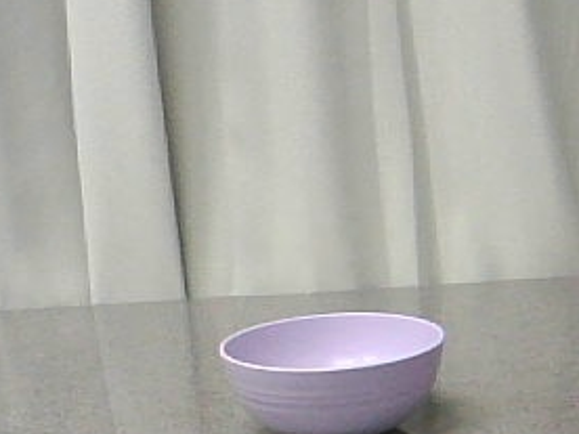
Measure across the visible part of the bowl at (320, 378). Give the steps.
Real span ≈ 11.5 cm
Edge pixels: (229, 378), (435, 378)
Span in the image = 435 − 229 = 206 px
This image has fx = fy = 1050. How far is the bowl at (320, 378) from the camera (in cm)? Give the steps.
Depth = focal length × real span / span in the image = 1050 × 11.5 / 206 = 58.6 cm
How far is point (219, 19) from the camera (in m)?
1.014
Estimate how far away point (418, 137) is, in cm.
104.3
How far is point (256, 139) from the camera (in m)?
1.032
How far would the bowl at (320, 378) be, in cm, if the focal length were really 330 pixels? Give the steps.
Depth = focal length × real span / span in the image = 330 × 11.5 / 206 = 18.4 cm
